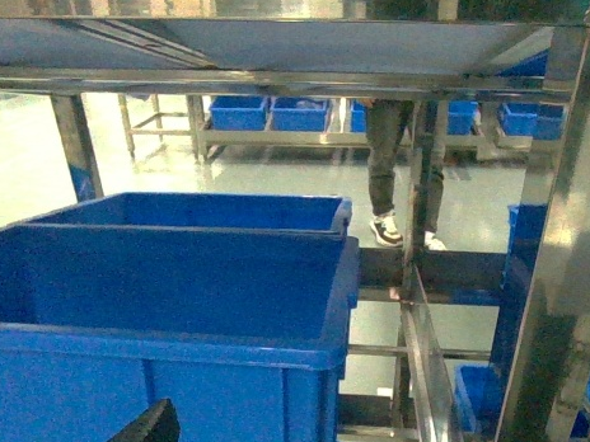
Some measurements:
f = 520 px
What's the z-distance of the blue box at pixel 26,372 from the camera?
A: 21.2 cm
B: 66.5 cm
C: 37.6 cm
C
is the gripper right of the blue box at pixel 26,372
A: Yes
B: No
A
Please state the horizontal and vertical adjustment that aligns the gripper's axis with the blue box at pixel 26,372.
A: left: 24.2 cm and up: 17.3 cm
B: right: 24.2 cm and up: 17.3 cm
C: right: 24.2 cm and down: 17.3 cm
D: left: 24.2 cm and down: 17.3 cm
D
